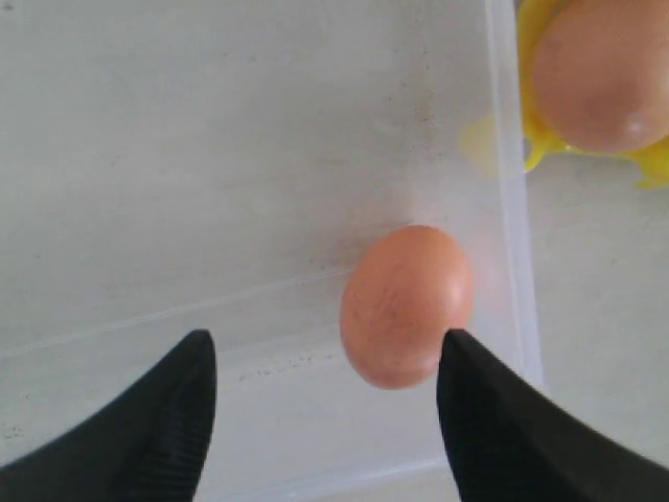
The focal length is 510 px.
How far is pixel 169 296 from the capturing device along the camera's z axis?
0.20 meters

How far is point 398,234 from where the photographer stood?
17.3cm

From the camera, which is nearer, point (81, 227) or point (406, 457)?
point (81, 227)

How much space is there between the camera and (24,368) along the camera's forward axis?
0.669ft

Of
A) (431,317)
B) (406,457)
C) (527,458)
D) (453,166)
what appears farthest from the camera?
(406,457)

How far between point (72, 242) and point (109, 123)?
46 millimetres

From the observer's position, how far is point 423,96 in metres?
0.18

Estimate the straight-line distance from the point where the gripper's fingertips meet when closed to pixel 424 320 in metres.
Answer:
0.05

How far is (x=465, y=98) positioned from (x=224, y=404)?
15.5 centimetres

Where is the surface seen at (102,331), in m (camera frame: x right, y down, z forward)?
(-0.089, 0.039, 0.201)

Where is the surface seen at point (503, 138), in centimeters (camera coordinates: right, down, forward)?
(6.1, -3.3, 18.6)

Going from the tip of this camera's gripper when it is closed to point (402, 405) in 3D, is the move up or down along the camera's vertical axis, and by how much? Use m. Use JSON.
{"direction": "down", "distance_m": 0.044}

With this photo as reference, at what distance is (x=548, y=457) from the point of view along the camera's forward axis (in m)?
0.07

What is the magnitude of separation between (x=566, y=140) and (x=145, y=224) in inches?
5.59

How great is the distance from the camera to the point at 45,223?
18.5 centimetres

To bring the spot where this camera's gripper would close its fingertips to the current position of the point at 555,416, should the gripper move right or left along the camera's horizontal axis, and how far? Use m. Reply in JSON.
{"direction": "right", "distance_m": 0.036}

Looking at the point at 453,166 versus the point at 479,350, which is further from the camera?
the point at 453,166

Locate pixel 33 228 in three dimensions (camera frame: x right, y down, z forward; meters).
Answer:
(-0.107, 0.000, 0.185)

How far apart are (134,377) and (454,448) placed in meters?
0.15

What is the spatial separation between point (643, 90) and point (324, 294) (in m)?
0.12

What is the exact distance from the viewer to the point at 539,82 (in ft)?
0.48

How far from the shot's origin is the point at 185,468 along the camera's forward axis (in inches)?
3.81

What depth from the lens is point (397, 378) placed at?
16.7 centimetres

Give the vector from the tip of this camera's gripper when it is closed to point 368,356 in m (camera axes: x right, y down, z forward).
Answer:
(0.012, 0.009, 0.047)

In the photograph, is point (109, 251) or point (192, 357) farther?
point (109, 251)

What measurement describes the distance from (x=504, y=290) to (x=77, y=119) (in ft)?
0.56

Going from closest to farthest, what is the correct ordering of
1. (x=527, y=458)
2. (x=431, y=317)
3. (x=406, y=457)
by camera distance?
1. (x=527, y=458)
2. (x=431, y=317)
3. (x=406, y=457)
